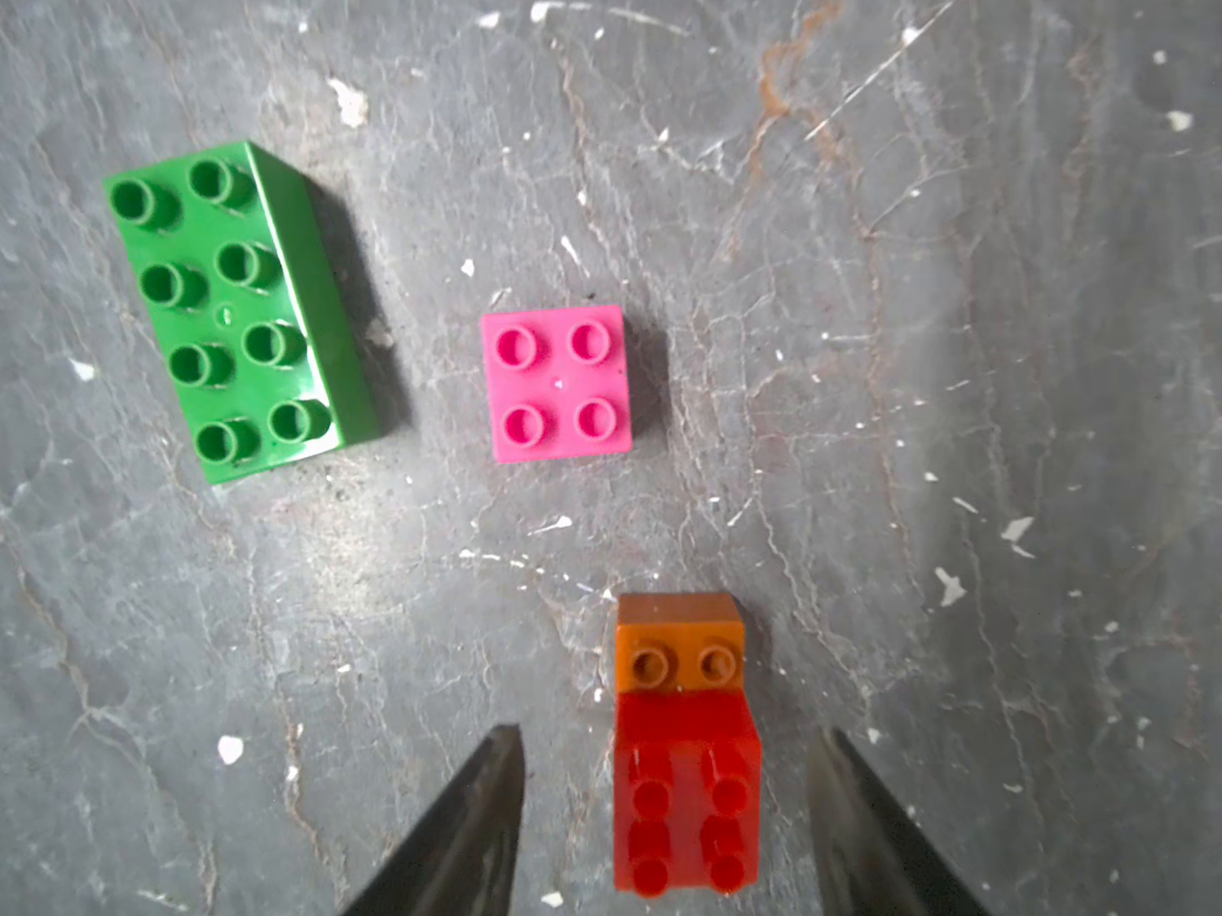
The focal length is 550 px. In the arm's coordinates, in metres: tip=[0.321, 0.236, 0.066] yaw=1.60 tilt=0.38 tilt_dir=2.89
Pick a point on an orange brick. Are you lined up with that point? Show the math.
Orange brick: pixel (677, 632)
Going straight down, the gripper lands at: (659, 651)
Offset right in the picture ~ 0.004 m
Offset up in the picture ~ 0.003 m
Picture right, in the arm's axes = (cos(yaw), sin(yaw)) = (cos(1.60), sin(1.60)) = (-0.029, 1.000)
Picture up, in the arm's axes = (-sin(yaw), cos(yaw)) = (-1.000, -0.029)
Move = offset right * picture right + offset up * picture up = 0.004 * (-0.029, 1.000) + 0.003 * (-1.000, -0.029) = (-0.003, 0.004) m
Goal = tip + move = (0.321, 0.236) + (-0.003, 0.004) = (0.318, 0.240) m
Length of the move = sqrt((-0.003)**2 + 0.004**2) = 0.005 m
Lined up (within 0.02 m)? 0.005 < 0.02, so yes
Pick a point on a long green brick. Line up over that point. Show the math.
Long green brick: pixel (215, 222)
Going straight down, the gripper lands at: (659, 651)
Offset right in the picture ~ -0.095 m
Offset up in the picture ~ 0.091 m
Picture right, in the arm's axes = (cos(yaw), sin(yaw)) = (cos(1.60), sin(1.60)) = (-0.029, 1.000)
Picture up, in the arm's axes = (-sin(yaw), cos(yaw)) = (-1.000, -0.029)
Move = offset right * picture right + offset up * picture up = -0.095 * (-0.029, 1.000) + 0.091 * (-1.000, -0.029) = (-0.088, -0.098) m
Goal = tip + move = (0.321, 0.236) + (-0.088, -0.098) = (0.233, 0.138) m
Length of the move = sqrt((-0.088)**2 + (-0.098)**2) = 0.132 m
Lined up already (within 0.02 m)? 0.132 >= 0.02, so no
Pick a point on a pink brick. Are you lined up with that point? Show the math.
Pink brick: pixel (558, 350)
Going straight down, the gripper lands at: (659, 651)
Offset right in the picture ~ -0.023 m
Offset up in the picture ~ 0.066 m
Picture right, in the arm's axes = (cos(yaw), sin(yaw)) = (cos(1.60), sin(1.60)) = (-0.029, 1.000)
Picture up, in the arm's axes = (-sin(yaw), cos(yaw)) = (-1.000, -0.029)
Move = offset right * picture right + offset up * picture up = -0.023 * (-0.029, 1.000) + 0.066 * (-1.000, -0.029) = (-0.065, -0.025) m
Goal = tip + move = (0.321, 0.236) + (-0.065, -0.025) = (0.256, 0.211) m
Length of the move = sqrt((-0.065)**2 + (-0.025)**2) = 0.070 m
Lined up (within 0.02 m)? 0.070 >= 0.02, so no
